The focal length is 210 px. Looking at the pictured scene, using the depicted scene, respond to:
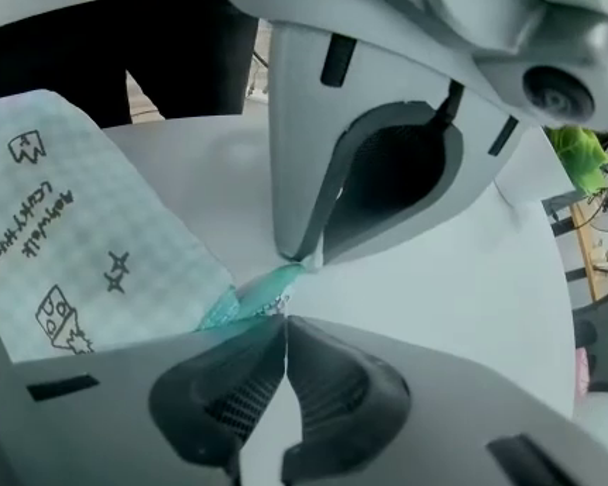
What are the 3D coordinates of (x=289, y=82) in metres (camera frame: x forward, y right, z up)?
(0.057, -0.004, 0.052)

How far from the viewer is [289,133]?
0.236ft

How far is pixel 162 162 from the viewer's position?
0.109 meters

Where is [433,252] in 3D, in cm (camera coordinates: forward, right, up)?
(16.6, 10.7, -1.1)

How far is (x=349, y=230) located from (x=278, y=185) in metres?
0.047

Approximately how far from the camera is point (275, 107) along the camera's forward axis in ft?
0.211

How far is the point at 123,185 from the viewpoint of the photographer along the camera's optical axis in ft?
0.250

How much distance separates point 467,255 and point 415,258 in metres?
0.075

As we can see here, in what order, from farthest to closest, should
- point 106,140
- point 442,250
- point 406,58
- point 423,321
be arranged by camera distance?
point 442,250, point 423,321, point 106,140, point 406,58

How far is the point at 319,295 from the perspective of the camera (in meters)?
0.125

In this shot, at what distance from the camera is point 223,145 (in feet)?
0.410

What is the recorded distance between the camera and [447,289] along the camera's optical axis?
16.2 cm

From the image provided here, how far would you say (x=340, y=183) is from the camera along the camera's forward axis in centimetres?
9.3

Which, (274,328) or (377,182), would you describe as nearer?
(274,328)

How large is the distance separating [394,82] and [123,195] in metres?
0.117

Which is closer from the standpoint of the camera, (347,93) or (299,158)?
(347,93)

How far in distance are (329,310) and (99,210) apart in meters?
0.124

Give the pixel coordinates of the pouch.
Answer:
(57, 257)
